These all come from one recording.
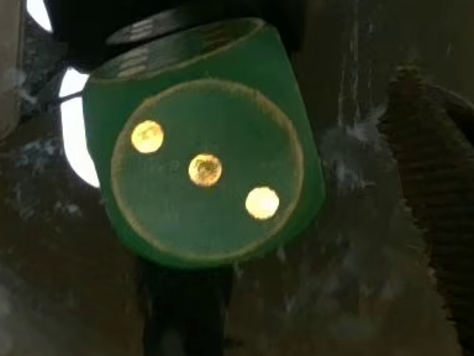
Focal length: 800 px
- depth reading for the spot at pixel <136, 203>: 18.3 centimeters
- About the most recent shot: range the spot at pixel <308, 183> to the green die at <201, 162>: 2.4 centimeters
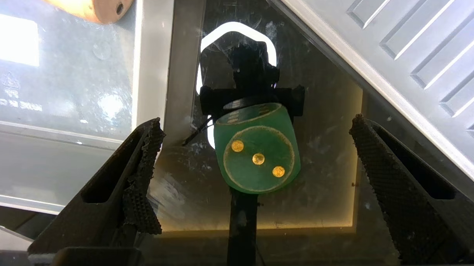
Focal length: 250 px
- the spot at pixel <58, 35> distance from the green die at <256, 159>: 17.6 centimeters
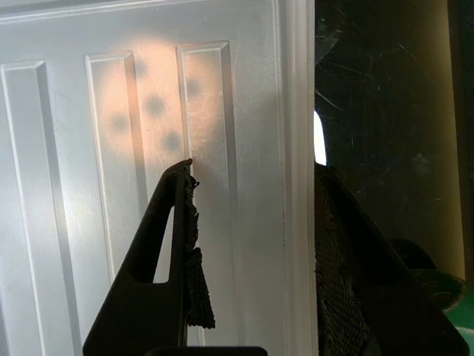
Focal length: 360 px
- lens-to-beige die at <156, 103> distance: 15.3 centimeters
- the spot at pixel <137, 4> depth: 14.5 centimeters
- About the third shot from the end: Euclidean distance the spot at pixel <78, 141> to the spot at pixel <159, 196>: 5.5 centimeters
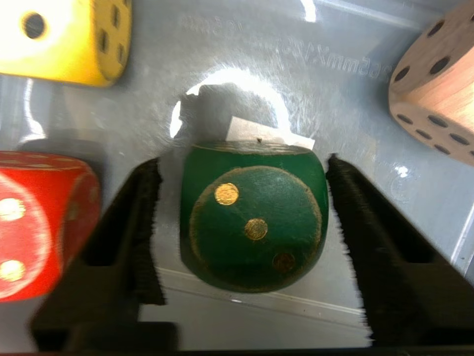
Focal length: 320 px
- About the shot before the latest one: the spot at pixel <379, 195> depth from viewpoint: 18.1 centimeters
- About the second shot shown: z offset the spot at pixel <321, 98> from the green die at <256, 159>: 3.7 centimeters
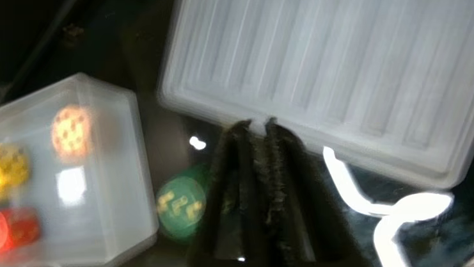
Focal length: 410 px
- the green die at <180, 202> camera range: 36.7 centimeters
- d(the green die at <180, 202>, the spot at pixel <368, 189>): 16.1 centimeters
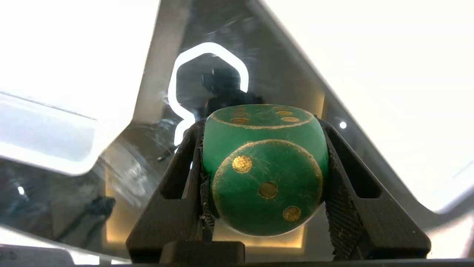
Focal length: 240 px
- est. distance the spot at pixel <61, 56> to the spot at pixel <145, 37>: 7.4 centimeters
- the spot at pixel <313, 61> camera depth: 20.3 centimeters
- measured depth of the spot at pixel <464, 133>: 23.1 centimeters
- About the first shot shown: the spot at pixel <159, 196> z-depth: 18.2 centimeters
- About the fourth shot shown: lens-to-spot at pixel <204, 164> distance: 10.4 centimeters
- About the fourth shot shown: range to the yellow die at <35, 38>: 9.1 centimeters
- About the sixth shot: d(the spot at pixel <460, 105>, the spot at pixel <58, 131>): 37.0 centimeters
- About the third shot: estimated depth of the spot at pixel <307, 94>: 14.7 centimeters
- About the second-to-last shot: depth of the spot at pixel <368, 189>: 33.8 centimeters
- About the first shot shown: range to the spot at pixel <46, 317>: 25.0 centimeters
